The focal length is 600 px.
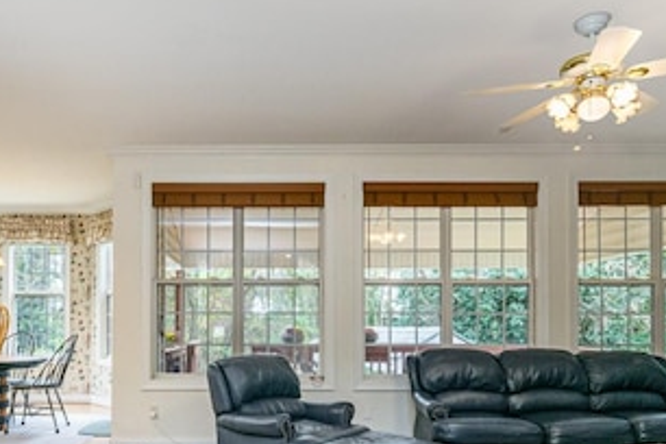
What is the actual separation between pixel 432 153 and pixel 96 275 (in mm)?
4626

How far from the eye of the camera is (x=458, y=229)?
18.6 ft

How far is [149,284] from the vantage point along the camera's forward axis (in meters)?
5.11

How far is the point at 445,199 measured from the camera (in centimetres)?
552

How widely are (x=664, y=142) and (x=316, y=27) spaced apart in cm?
386

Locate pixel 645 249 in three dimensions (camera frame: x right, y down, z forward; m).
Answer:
(2.74, 0.29, 5.78)

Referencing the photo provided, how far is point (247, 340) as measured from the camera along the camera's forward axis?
5.32 m

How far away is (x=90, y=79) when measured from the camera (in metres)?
3.75

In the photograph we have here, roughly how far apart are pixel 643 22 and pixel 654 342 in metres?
3.33

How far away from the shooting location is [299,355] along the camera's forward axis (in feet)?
17.5

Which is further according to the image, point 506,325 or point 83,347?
point 83,347

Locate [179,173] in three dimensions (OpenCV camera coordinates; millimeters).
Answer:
(-1381, -415, 5306)

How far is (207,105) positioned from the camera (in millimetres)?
4318

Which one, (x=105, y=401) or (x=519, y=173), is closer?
(x=519, y=173)

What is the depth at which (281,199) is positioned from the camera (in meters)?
5.36

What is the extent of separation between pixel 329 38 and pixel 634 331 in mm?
4029

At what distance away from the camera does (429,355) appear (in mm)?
4917

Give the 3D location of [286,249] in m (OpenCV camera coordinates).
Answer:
(-0.45, 0.27, 5.47)

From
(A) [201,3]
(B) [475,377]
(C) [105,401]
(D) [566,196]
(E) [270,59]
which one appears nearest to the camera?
(A) [201,3]

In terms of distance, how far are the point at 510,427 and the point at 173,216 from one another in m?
3.29

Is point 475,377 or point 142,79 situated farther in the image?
point 475,377

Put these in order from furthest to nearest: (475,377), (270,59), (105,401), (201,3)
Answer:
(105,401) > (475,377) > (270,59) > (201,3)

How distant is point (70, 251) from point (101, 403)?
2075mm
